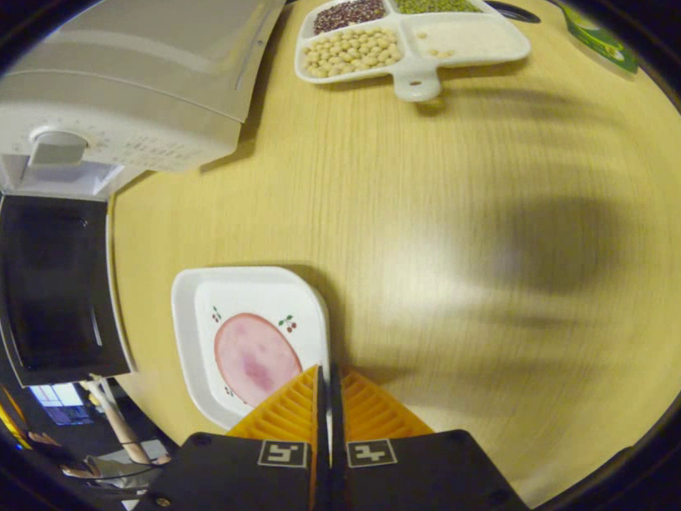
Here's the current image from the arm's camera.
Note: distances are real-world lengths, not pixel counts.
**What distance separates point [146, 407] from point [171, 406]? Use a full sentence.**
The actual distance between point [146, 407] and point [171, 406] is close to 17 centimetres.

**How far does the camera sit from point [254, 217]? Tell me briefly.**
Along the camera's viewing axis, point [254, 217] is 17 centimetres out.

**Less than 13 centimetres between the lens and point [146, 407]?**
no

